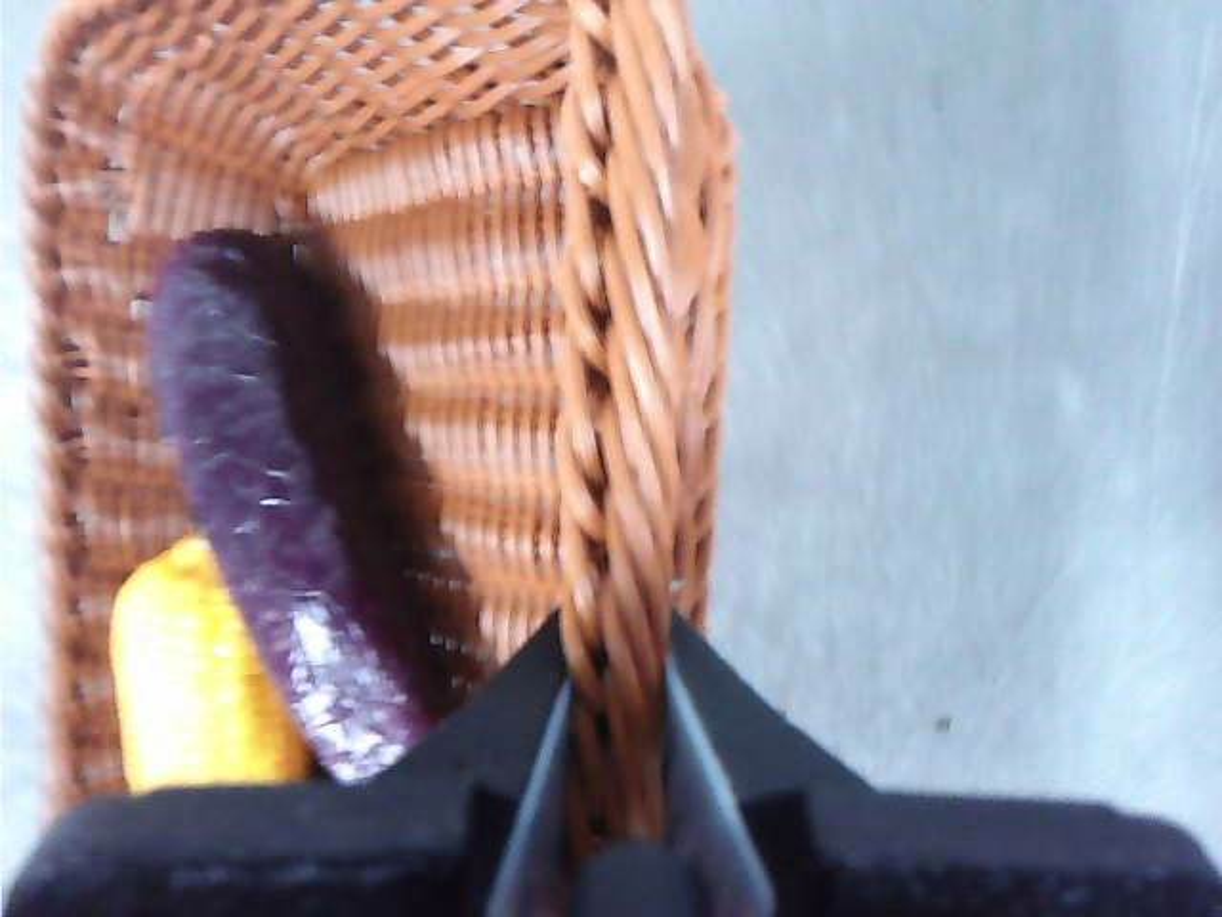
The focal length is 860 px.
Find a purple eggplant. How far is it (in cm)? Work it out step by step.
Location: (260, 373)
Edges: (207, 532), (394, 466)
Size in the image = sqrt((394 - 207)**2 + (532 - 466)**2) = 198 px
True size ~ 4.6 cm
Distance = focal length * true size / size in the image = 860 * 4.6 / 198 = 20.0 cm
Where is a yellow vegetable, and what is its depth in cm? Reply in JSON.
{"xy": [205, 717], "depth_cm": 20.1}
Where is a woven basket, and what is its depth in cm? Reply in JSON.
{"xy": [510, 167], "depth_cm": 20.7}
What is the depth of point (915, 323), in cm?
32.3
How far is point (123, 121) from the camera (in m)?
0.23
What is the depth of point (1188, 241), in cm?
29.7
